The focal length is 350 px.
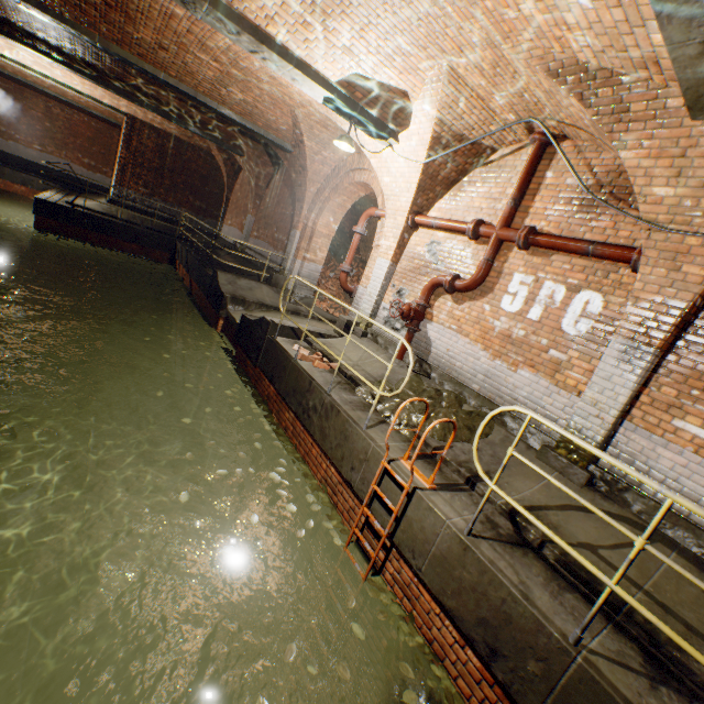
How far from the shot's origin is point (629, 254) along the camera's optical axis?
4336 mm

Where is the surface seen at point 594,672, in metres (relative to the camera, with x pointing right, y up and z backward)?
(1.64, -2.16, -2.38)

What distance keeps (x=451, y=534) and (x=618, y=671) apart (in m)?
1.37

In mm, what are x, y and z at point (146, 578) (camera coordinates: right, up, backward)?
(-3943, -4345, -6766)

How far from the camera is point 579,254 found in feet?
16.0

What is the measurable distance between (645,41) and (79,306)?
19.2 meters

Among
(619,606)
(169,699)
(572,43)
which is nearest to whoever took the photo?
(619,606)

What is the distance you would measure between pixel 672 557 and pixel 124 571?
8.57 m

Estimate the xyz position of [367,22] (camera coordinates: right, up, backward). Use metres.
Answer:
(0.20, 4.10, -4.38)

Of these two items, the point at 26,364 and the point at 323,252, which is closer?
the point at 323,252

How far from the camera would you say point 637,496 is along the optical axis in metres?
4.02

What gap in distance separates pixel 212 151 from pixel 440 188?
1502 centimetres

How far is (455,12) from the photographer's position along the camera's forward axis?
379 cm

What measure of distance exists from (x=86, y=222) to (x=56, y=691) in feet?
50.5

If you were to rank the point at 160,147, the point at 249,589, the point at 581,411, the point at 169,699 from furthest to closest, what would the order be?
the point at 160,147
the point at 249,589
the point at 169,699
the point at 581,411

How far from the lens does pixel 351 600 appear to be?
3.61m

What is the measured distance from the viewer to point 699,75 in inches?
112

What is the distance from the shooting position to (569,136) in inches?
205

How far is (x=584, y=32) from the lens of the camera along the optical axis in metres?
3.24

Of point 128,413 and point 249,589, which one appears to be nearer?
point 249,589

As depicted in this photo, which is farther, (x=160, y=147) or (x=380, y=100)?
(x=160, y=147)

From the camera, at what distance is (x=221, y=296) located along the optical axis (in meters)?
9.88

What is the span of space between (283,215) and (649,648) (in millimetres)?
13669
